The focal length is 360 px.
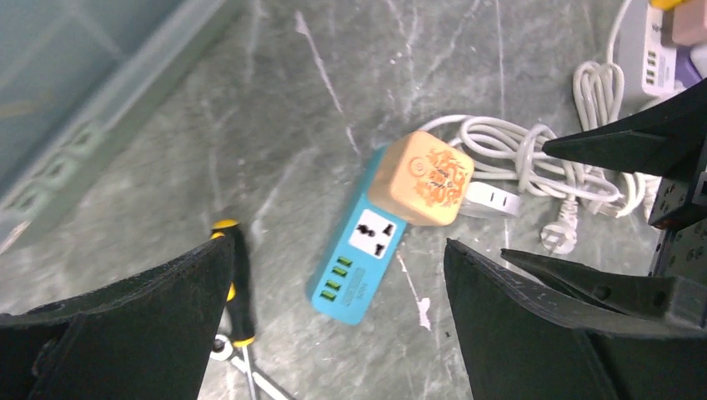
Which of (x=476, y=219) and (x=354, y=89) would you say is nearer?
(x=354, y=89)

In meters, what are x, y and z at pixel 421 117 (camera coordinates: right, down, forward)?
(0.068, -0.084, 0.357)

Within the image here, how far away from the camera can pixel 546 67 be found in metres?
0.398

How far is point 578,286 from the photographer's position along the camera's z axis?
0.677ft

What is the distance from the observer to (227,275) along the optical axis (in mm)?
141

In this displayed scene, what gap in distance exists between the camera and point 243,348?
30.3 cm

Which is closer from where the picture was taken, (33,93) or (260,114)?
(33,93)

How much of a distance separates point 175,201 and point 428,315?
0.840 feet

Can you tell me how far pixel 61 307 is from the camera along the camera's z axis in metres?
0.077

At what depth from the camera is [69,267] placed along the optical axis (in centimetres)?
27.8

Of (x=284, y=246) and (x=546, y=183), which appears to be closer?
(x=284, y=246)

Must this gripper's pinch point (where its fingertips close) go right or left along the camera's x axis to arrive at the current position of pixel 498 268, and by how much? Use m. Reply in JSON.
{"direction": "right", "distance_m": 0.050}

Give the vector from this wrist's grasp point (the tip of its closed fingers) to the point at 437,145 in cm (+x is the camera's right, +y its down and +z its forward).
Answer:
(6.8, -5.9, 11.2)

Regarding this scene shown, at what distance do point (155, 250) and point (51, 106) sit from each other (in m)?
0.151

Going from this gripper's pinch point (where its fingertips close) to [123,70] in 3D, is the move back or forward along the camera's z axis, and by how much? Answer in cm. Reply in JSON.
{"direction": "forward", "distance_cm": 3.9}

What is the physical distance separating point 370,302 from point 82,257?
24.2cm

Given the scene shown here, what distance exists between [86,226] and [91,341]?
10.45 inches

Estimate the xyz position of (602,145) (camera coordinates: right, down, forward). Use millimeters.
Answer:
(171, -39, 244)

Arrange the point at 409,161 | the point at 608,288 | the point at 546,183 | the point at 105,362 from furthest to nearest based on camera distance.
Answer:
the point at 546,183, the point at 409,161, the point at 608,288, the point at 105,362

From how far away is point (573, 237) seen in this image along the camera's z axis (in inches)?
14.39

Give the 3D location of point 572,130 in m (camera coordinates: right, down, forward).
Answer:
(0.251, -0.082, 0.408)

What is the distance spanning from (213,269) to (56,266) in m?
0.234

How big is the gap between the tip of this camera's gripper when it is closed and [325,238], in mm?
183

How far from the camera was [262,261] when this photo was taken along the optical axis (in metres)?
0.315

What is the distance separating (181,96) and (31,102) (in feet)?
0.483

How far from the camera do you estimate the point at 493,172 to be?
366 mm

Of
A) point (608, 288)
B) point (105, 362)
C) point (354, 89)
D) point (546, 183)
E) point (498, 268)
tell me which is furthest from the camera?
point (546, 183)
